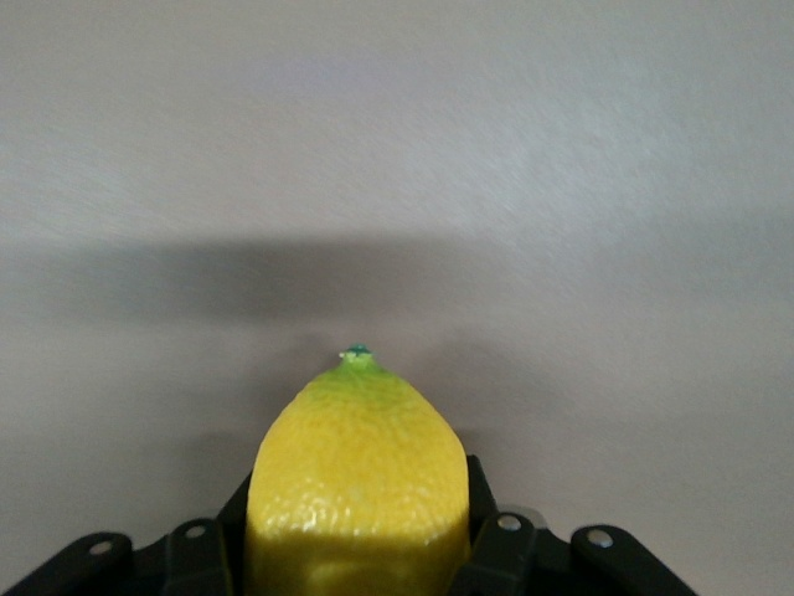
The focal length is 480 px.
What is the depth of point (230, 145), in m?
0.17
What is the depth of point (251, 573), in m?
0.10
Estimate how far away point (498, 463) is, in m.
0.18
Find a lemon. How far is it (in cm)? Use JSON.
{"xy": [360, 489], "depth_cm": 10.4}
